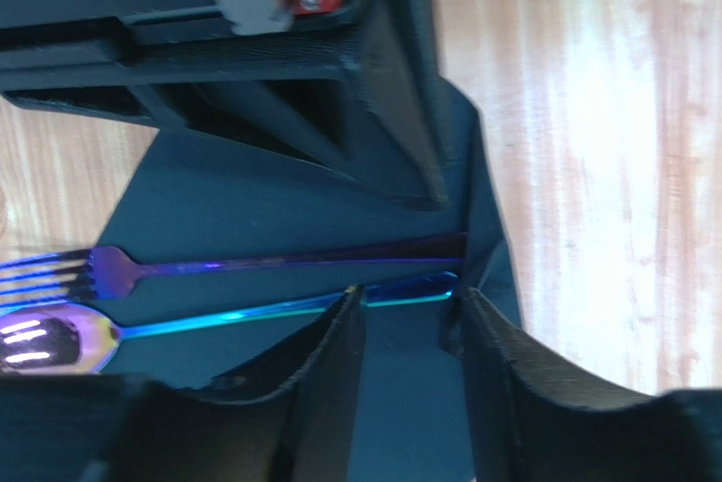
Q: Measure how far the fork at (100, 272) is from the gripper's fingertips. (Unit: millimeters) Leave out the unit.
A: 149
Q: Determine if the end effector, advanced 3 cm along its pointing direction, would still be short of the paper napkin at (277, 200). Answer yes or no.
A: Yes
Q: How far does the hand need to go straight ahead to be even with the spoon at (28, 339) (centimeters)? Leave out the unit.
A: 0.6
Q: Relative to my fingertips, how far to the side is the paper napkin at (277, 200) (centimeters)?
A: left by 5.8
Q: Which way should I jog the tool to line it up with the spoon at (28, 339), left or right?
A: left
